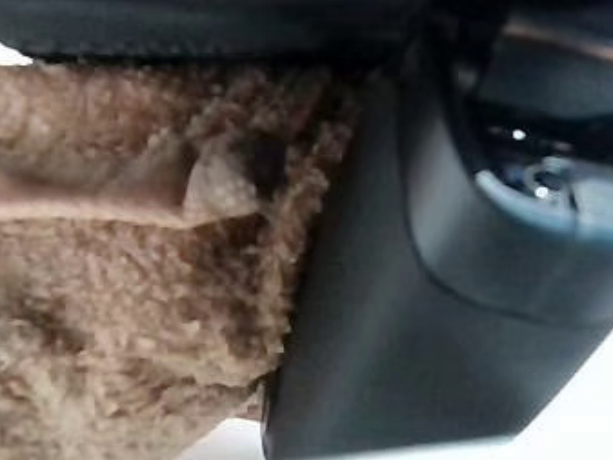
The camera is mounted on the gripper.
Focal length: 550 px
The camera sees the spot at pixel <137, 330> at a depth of 7.5 centimeters.
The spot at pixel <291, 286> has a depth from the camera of 7.6 centimeters.
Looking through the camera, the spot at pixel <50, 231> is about 7.3 centimeters away.
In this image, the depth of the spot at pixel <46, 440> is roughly 8.1 centimeters.
